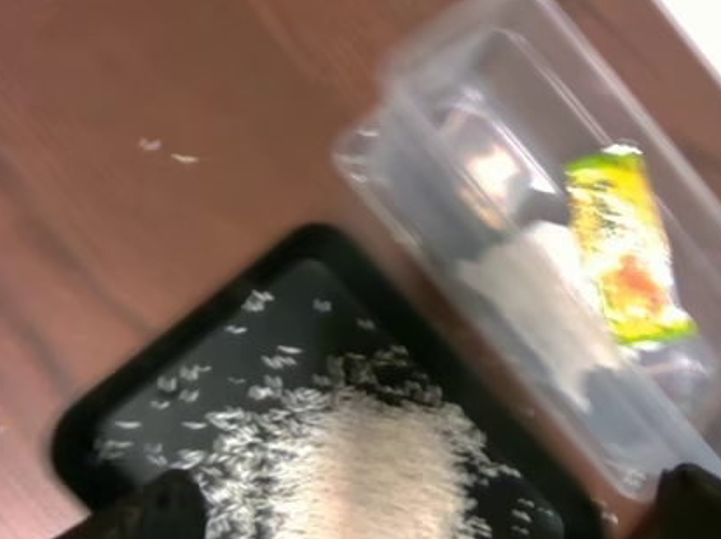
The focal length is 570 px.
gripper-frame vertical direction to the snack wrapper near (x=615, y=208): Down.
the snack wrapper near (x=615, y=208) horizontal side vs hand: Right.
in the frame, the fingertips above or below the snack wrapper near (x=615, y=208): Below.
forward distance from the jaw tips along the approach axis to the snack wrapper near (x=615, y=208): 288 millimetres.
